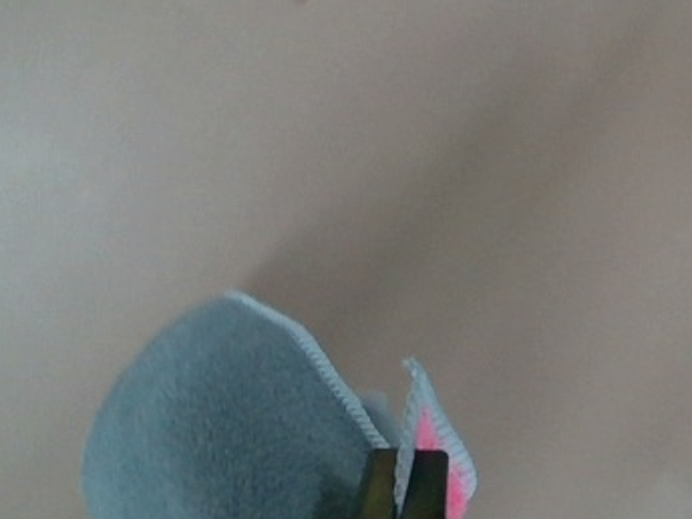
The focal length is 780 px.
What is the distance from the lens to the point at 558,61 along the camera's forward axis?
68.5 cm

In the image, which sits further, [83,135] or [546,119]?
[546,119]

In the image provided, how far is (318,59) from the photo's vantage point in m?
0.618

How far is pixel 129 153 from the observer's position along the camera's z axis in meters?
0.579

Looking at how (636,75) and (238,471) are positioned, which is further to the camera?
(636,75)

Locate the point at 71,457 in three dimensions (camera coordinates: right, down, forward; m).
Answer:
(-0.185, 0.134, 0.574)

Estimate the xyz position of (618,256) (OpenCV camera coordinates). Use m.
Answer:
(0.256, -0.002, 0.709)

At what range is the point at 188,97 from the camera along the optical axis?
0.589m

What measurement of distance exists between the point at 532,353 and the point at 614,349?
0.298 ft

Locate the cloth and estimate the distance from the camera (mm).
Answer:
(208,443), 216 mm

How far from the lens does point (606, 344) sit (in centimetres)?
70.7

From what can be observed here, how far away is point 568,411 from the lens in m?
0.695

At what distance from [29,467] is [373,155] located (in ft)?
1.078

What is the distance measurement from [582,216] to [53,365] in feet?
1.467

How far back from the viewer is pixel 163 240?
0.588 m

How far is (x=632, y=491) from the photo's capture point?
0.719 metres

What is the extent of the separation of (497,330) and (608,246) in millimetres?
139

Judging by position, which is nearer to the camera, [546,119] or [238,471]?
[238,471]
